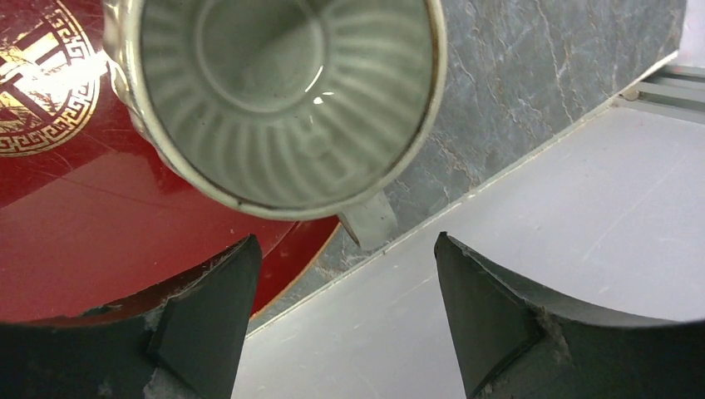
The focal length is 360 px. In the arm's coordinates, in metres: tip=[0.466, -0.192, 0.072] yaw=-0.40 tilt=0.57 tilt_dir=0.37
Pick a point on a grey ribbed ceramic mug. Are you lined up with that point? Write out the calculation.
Grey ribbed ceramic mug: at (283, 100)
Going straight down, the gripper lands at: (346, 241)
Error right in the picture ≈ -0.008 m
Error up in the picture ≈ 0.047 m
Picture right, in the arm's axes = (cos(yaw), sin(yaw)) = (cos(-0.40), sin(-0.40)) = (0.921, -0.389)
Picture up, in the arm's axes = (-sin(yaw), cos(yaw)) = (0.389, 0.921)
Move = error right · picture right + error up · picture up = -0.008 · (0.921, -0.389) + 0.047 · (0.389, 0.921) = (0.011, 0.046) m
New position = tip + move = (0.466, -0.192) + (0.011, 0.046) = (0.477, -0.146) m
Length of the move = √(0.011² + 0.046²) = 0.047 m
Lined up (within 0.02 m)? 0.047 ≥ 0.02, so no
